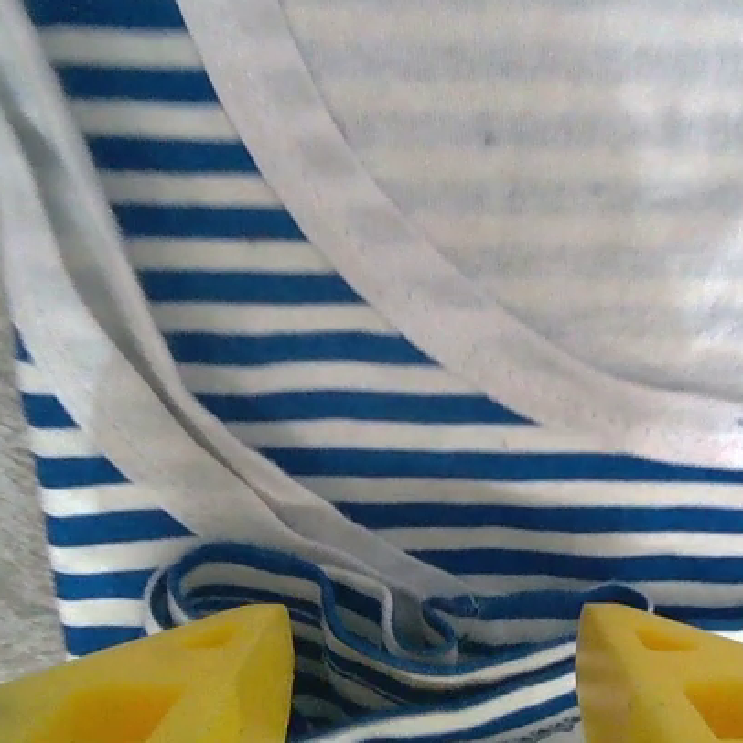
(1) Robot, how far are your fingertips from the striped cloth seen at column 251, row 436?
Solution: From the fingertips, the distance to the striped cloth comes to 1.7 inches.
